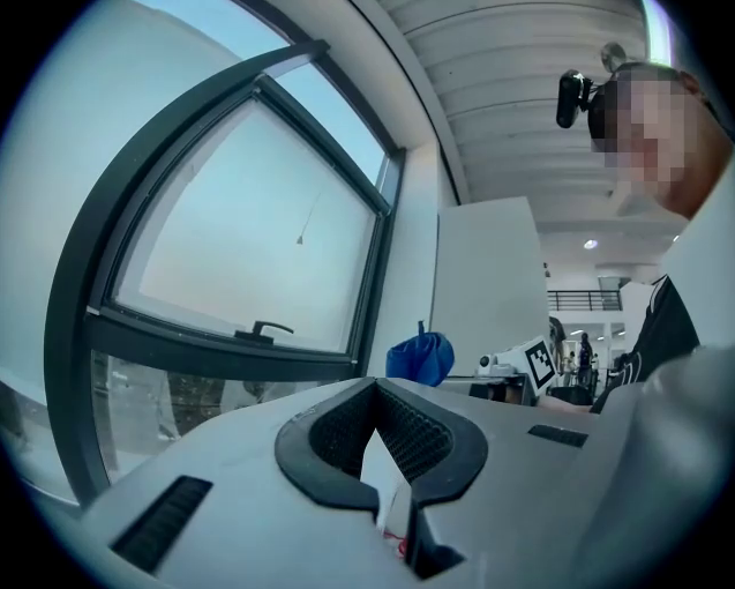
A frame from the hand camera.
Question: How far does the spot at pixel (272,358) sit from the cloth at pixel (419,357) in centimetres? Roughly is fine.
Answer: 49

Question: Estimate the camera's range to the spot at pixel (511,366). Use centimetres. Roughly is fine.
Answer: 18

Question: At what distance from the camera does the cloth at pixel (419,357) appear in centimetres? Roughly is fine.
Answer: 18

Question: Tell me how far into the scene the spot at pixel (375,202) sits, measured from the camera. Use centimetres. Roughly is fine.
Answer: 86

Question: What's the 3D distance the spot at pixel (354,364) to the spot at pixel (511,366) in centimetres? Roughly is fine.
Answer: 67

